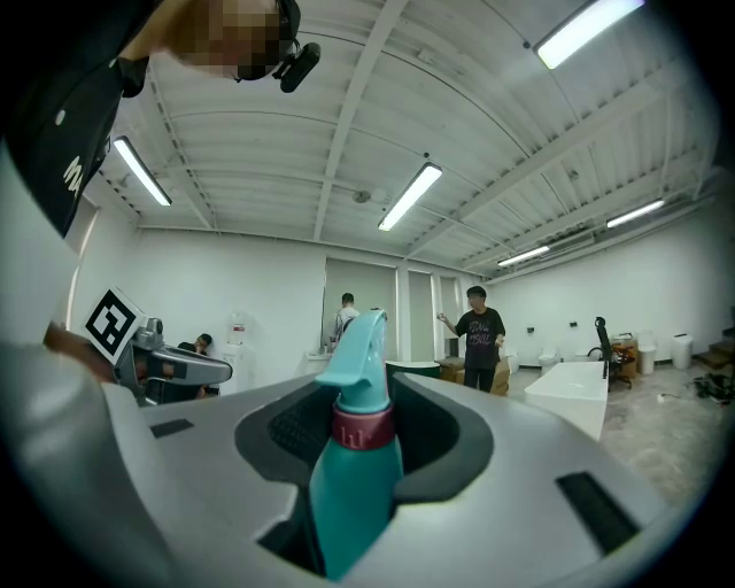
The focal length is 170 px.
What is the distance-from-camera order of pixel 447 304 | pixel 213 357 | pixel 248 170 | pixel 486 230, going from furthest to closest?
pixel 447 304 → pixel 486 230 → pixel 213 357 → pixel 248 170

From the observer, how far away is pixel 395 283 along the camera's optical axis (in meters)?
3.541

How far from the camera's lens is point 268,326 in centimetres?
240.1

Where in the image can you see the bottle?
(354, 472)

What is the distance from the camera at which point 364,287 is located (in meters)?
3.244

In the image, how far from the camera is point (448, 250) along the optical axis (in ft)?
11.299

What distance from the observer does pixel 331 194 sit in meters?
2.022

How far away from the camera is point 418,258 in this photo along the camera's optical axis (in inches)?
138.17

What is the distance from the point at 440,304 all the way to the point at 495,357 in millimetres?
2142

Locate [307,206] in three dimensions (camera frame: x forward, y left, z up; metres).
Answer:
(2.223, 0.870, 1.199)

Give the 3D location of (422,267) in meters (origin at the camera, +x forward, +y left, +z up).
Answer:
(3.761, -1.179, 0.544)

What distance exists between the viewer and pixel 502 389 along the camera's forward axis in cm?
213.3

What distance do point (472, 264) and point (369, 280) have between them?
2.410 meters

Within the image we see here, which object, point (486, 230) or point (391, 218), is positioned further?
point (486, 230)

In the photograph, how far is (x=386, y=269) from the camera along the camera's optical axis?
3527 mm

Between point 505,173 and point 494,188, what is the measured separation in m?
0.225

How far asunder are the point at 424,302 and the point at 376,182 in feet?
8.523

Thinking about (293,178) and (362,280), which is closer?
(293,178)
